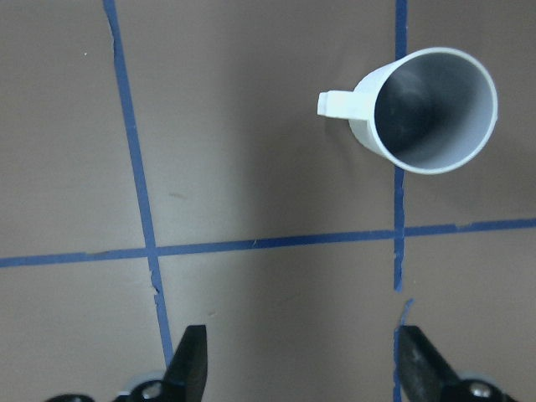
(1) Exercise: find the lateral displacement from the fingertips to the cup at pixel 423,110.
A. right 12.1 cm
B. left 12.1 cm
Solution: A.
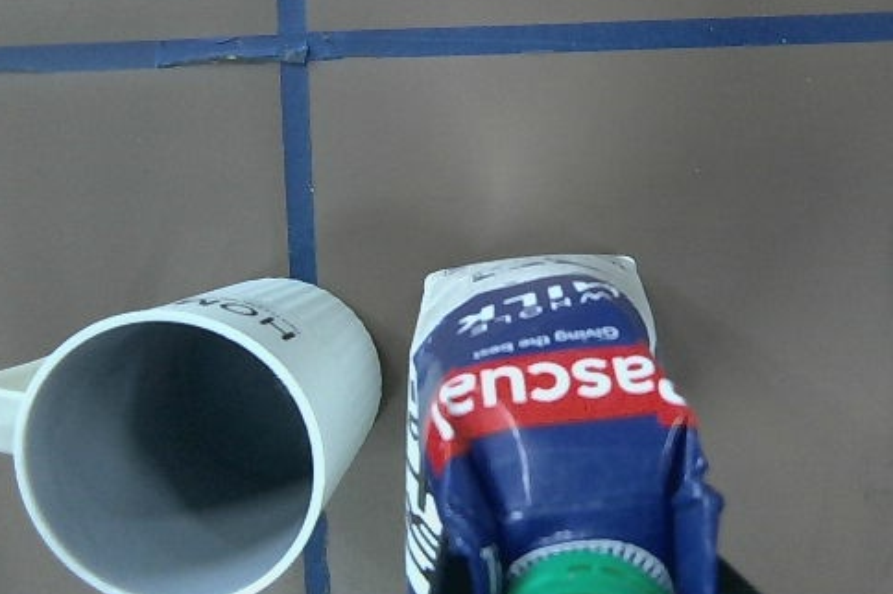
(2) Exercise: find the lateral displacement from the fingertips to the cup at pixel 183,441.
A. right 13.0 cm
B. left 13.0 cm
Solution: B.
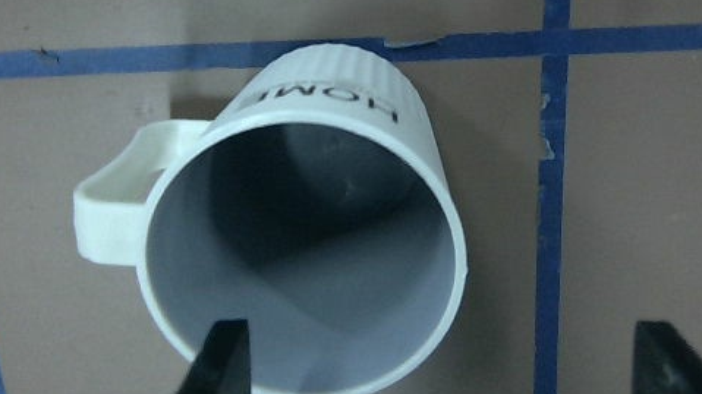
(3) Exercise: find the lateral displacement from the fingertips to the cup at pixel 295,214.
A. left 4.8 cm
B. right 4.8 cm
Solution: A.
